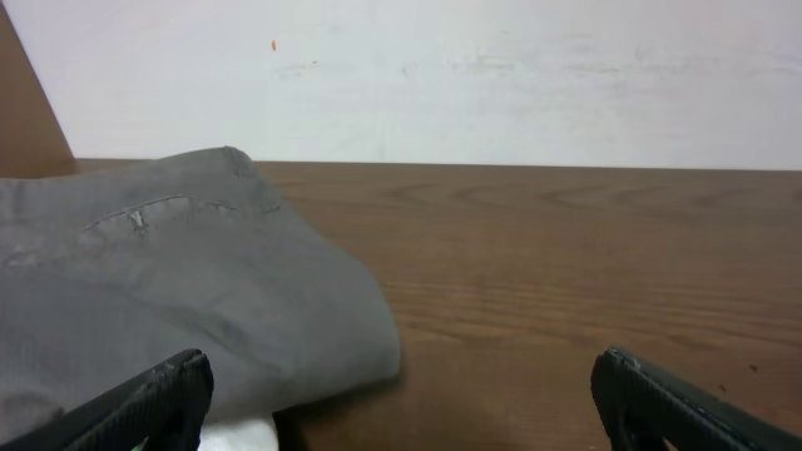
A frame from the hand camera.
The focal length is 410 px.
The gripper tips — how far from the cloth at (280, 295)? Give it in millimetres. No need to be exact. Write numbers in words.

One hundred thirty-five millimetres

